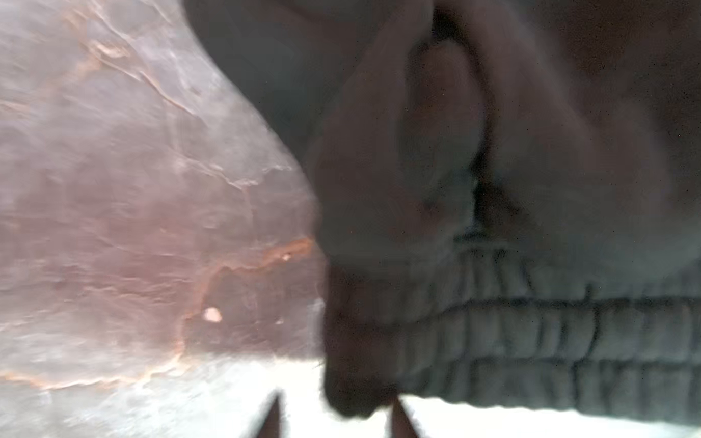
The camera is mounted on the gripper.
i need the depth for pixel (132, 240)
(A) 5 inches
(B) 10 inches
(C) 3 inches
A
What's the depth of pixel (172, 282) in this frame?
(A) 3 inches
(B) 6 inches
B
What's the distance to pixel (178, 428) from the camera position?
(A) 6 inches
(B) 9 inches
A
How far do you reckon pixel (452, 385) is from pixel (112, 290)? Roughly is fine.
6 inches
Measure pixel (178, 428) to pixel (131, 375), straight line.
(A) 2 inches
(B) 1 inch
B
